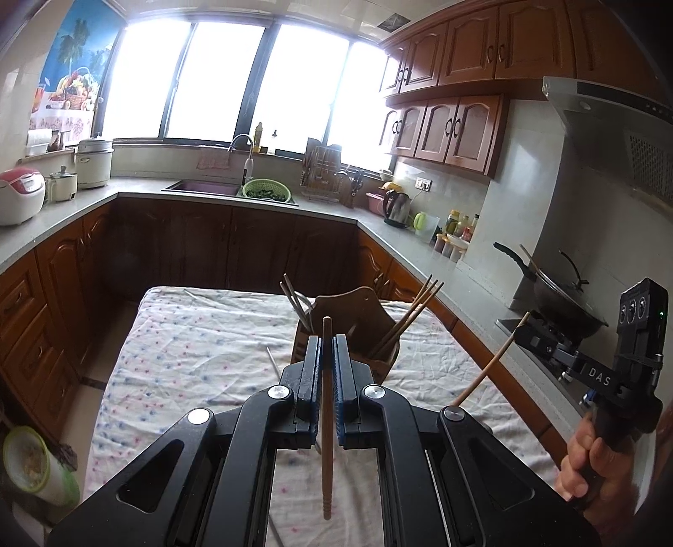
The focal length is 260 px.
* **viewer distance to the cloth-covered table seen at <202, 337> (centimeters):** 44.7
* **viewer distance to the wooden utensil holder seen at <358, 312> (centimeters):** 39.4
* **viewer distance to the thin metal utensil seen at <272, 360> (centimeters):** 44.6
* **viewer distance to the spot at <251, 374> (centimeters):** 40.5
